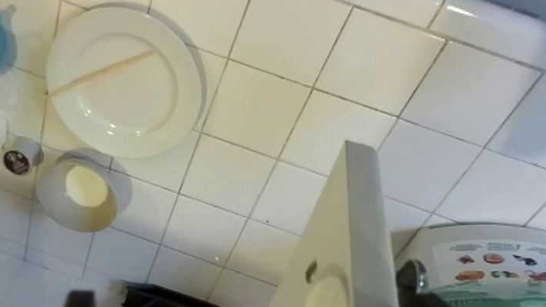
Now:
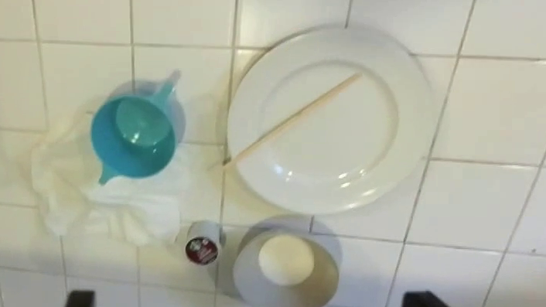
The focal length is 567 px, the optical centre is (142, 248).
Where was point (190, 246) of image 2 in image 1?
[7, 156]
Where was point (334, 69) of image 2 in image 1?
[134, 41]
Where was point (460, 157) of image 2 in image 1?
[222, 137]
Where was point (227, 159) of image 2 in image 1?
[46, 92]
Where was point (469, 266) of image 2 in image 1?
[222, 223]
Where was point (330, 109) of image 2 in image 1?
[129, 73]
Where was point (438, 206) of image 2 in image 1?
[204, 171]
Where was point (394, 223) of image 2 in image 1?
[171, 176]
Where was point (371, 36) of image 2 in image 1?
[164, 24]
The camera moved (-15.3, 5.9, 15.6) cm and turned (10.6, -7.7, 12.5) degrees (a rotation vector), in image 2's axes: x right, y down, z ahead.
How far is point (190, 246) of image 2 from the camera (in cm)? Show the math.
In image 1: (7, 156)
Lens distortion: small
Corrected for the turn = (7, 156) rotated by (-10.6, 7.7, -12.5) degrees = (81, 284)
Parallax in x = 81 - 190 = -109 px
Pixels from centre = 81 - 142 = -61 px
Depth = (focal length × move right - pixels from centre × move ahead) / parallax = (567 × (-15.3) - (-61) × 15.6) / (-109) = (-8675.1 - (-951.6)) / (-109) = -7723.5 / (-109) = 70.9 cm
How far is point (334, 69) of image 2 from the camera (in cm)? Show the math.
In image 1: (134, 41)
Lens distortion: small
Corrected for the turn = (134, 41) rotated by (-10.6, 7.7, -12.5) degrees = (177, 151)
Parallax in x = 177 - 334 = -157 px
Pixels from centre = 177 - 142 = 35 px
Depth = (focal length × move right - pixels from centre × move ahead) / parallax = (567 × (-15.3) - 35 × 15.6) / (-157) = (-8675.1 - 546) / (-157) = -9221.1 / (-157) = 58.7 cm
